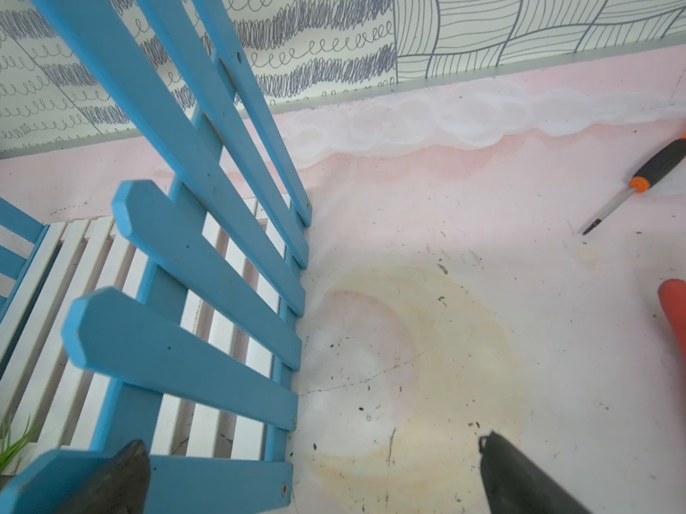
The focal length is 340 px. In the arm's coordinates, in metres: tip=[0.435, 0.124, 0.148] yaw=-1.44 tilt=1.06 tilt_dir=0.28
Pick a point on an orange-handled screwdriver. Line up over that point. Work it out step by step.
Orange-handled screwdriver: at (671, 159)
Where the gripper would land: (366, 483)
Offset right in the image: about 0.219 m
Offset up in the image: about 0.170 m
Image right, in the arm's axes = (cos(yaw), sin(yaw)) = (cos(-1.44), sin(-1.44)) = (0.130, -0.991)
Image up, in the arm's axes = (-sin(yaw), cos(yaw)) = (0.991, 0.130)
Move = offset right * image right + offset up * image up = 0.219 * (0.130, -0.991) + 0.170 * (0.991, 0.130) = (0.197, -0.195) m
Goal = tip + move = (0.435, 0.124) + (0.197, -0.195) = (0.632, -0.071) m
Length of the move = sqrt(0.197^2 + (-0.195)^2) = 0.277 m
Lined up before the move (within 0.02 m)? 0.277 >= 0.02, so no
